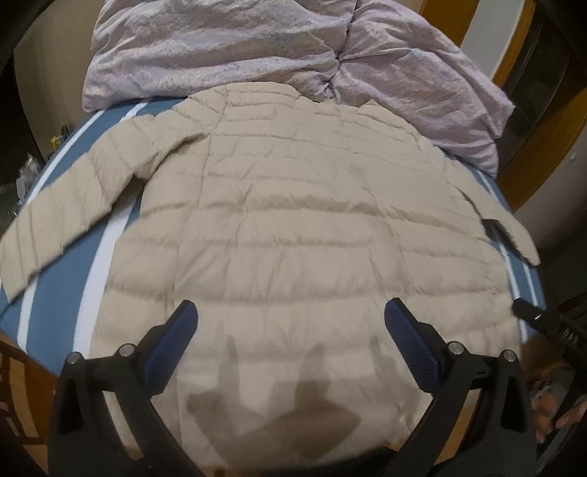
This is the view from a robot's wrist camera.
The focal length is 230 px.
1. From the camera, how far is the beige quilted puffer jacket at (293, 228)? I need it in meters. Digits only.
0.203
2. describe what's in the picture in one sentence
A beige quilted jacket is spread out on a bed with a blue and white striped cover, with a crumpled pale lilac duvet behind it and two black gripper fingers in the foreground.
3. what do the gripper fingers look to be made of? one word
Plastic
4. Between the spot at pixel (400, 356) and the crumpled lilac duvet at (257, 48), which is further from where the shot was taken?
crumpled lilac duvet at (257, 48)
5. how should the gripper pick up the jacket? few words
Pinch a fabric fold, lift gently
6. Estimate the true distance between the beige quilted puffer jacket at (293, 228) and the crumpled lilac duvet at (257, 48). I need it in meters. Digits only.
0.400
